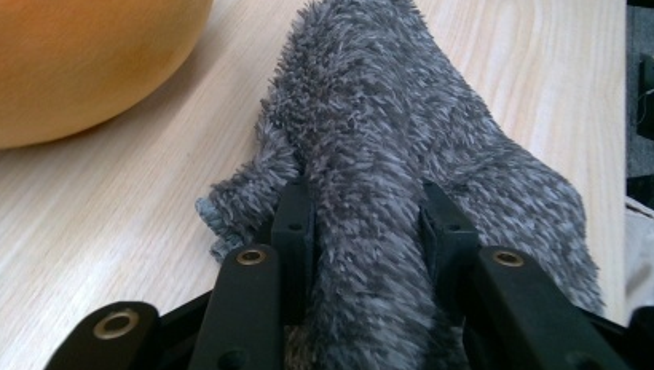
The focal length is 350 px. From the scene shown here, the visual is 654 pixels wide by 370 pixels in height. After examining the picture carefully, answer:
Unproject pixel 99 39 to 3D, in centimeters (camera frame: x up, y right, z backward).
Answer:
(3.9, -6.1, -9.2)

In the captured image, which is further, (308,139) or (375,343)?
(308,139)

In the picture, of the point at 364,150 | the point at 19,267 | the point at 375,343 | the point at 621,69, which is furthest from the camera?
the point at 621,69

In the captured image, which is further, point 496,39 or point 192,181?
point 496,39

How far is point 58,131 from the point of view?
11.0 centimetres

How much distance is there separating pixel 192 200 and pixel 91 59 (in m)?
0.052

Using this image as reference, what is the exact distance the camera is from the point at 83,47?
9.1cm

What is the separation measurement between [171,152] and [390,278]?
0.321ft

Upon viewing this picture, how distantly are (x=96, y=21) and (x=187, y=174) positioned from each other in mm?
56

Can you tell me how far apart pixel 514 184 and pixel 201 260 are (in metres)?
0.100

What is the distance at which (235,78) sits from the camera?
15.0 centimetres

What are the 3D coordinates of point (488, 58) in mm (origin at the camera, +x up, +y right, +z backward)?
(61, 78, -166)

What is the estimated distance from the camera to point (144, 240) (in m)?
0.117

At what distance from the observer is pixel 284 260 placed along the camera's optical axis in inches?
3.00

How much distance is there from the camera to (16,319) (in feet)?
0.341

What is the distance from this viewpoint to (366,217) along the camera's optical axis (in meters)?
0.082

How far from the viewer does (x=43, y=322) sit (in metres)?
0.104

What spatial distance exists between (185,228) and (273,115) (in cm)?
5.0

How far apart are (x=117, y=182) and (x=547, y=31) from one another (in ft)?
0.699

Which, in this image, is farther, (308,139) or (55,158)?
(55,158)

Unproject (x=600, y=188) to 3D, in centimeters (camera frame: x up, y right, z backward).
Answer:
(-0.2, 11.0, -13.8)

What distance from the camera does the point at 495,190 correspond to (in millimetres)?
100

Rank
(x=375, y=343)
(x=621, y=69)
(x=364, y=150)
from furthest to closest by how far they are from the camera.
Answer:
(x=621, y=69), (x=364, y=150), (x=375, y=343)
